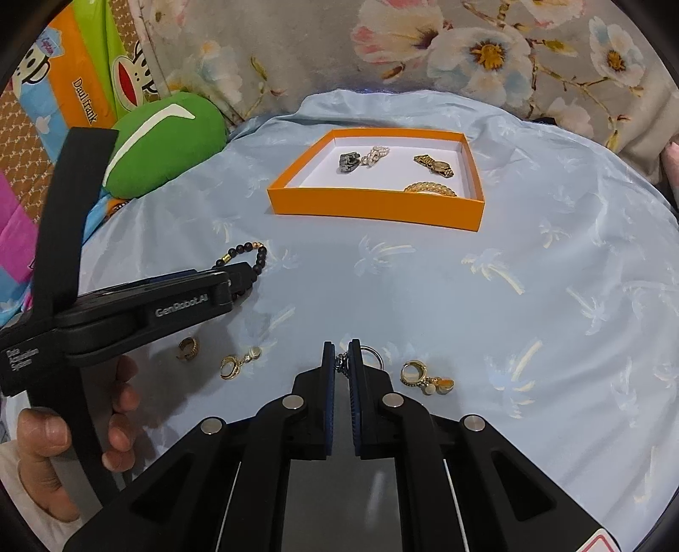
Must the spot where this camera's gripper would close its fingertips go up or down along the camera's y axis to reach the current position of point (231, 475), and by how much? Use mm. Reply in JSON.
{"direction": "down", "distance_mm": 20}

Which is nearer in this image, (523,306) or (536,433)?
(536,433)

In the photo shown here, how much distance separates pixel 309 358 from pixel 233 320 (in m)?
0.07

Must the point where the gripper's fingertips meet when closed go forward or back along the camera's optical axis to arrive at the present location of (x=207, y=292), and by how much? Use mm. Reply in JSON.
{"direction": "back", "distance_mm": 19}

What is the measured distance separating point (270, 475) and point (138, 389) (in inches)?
6.63

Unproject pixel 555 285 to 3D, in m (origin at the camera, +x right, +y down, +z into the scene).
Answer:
(0.168, 0.000, 0.156)

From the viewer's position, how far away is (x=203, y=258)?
0.23 meters

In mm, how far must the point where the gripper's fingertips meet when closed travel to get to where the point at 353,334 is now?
31

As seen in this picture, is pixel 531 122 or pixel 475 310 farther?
pixel 531 122

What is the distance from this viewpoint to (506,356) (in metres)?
0.13

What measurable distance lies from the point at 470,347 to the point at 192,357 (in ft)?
0.60

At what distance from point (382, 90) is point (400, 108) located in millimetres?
89

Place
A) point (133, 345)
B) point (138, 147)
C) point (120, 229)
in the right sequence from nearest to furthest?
point (133, 345), point (120, 229), point (138, 147)

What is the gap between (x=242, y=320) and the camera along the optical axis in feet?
0.58

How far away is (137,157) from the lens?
40.1 centimetres

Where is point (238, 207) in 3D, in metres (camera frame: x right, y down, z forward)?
(-0.125, -0.096, 0.293)

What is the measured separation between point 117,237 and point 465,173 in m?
0.54

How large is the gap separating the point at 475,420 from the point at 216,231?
28.6 cm

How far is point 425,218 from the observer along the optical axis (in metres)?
0.22

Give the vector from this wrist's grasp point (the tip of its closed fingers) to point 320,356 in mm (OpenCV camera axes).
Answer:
(-14, 5, 23)

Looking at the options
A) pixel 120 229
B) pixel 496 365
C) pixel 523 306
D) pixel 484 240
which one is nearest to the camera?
pixel 496 365

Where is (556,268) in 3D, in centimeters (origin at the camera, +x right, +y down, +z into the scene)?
(18.0, -1.4, 16.5)

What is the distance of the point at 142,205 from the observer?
0.39 meters

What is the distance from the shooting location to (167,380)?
14.7cm

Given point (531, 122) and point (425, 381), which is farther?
point (531, 122)

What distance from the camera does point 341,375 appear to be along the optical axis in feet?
0.46

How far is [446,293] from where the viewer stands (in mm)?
170
